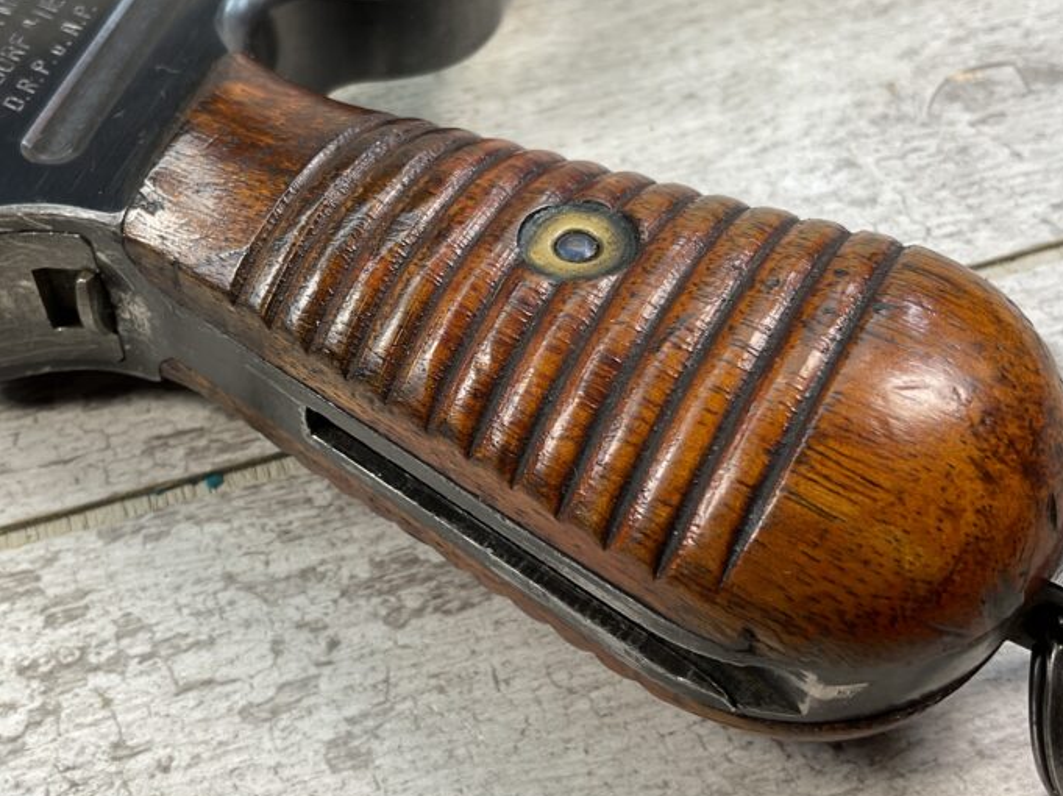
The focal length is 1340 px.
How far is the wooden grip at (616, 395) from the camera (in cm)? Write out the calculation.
Opposite edges: (125, 241), (1062, 507)
Real size: about 9.6 cm
Apparent size = sqrt((1062 - 125)^2 + (507 - 241)^2) = 974 px
Distance from the camera = focal length * real size / apparent size = 1340 * 9.6 / 974 = 13.2 cm
